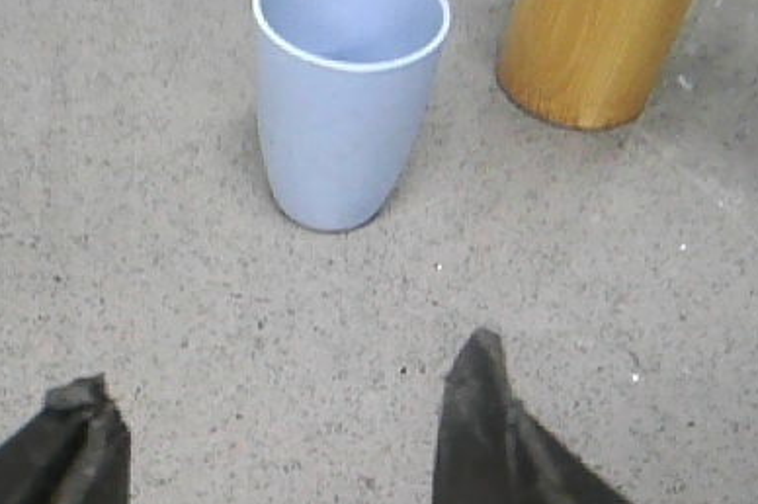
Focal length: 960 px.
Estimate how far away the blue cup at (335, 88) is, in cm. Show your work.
Actual size ≈ 6.9 cm
Opposite edges: (258, 92), (432, 84)
Size in pixels = √((432 - 258)² + (92 - 84)²) = 174 px
Distance = focal length × actual size / size in pixels = 960 × 6.9 / 174 = 38.1 cm
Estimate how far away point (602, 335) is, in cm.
41.1
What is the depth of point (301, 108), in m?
0.37
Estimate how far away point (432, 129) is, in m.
0.49
